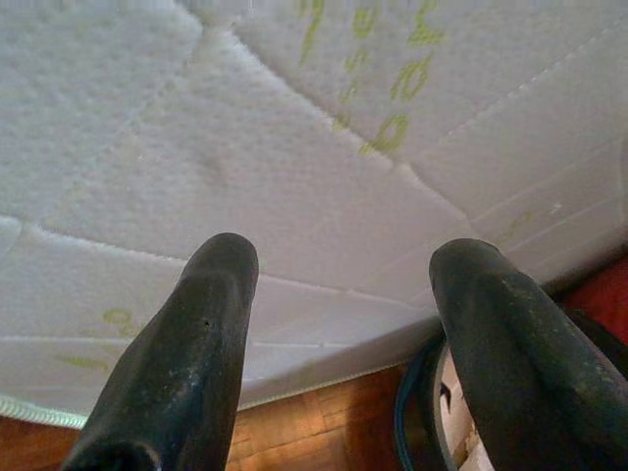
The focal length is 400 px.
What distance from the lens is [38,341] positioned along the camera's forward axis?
10.03 inches

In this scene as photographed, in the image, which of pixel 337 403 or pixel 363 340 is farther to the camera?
pixel 337 403

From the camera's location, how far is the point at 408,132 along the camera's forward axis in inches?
7.11

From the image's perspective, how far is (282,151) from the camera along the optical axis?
0.167m

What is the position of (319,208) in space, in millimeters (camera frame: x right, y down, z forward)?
(3, -14, 211)

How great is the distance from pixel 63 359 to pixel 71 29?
26.2cm

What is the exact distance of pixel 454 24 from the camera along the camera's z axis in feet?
0.455

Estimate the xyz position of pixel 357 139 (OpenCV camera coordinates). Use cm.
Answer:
(1.9, -4.2, 17.5)

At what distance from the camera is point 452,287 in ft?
0.296

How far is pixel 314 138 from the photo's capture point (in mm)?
166

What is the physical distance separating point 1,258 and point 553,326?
0.691 ft

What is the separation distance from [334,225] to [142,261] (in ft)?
0.347

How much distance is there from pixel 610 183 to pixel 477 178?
14.2cm

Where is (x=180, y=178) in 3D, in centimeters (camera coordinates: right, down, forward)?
(-5.5, -2.4, 16.3)

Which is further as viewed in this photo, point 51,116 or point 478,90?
point 478,90

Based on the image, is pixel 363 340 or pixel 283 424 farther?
pixel 283 424

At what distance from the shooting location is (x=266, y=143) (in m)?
0.161

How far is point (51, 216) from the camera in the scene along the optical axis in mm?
161

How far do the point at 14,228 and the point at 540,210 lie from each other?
0.327 metres

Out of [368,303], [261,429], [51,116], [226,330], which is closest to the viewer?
[226,330]

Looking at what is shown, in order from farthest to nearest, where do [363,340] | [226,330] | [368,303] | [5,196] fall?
[363,340] > [368,303] > [5,196] > [226,330]

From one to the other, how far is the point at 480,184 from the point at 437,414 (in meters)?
0.334

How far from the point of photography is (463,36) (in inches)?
5.69
